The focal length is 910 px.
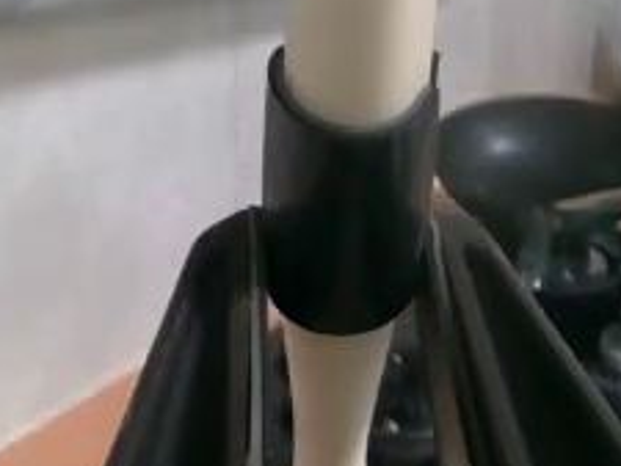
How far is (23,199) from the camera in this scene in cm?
69.6

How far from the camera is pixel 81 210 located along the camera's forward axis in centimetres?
73.3

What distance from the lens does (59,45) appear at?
0.678 m

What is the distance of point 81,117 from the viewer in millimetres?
713

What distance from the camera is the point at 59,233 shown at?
734 millimetres

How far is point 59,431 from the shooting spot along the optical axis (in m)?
0.744

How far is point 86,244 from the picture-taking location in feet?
2.435

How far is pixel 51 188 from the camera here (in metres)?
0.717
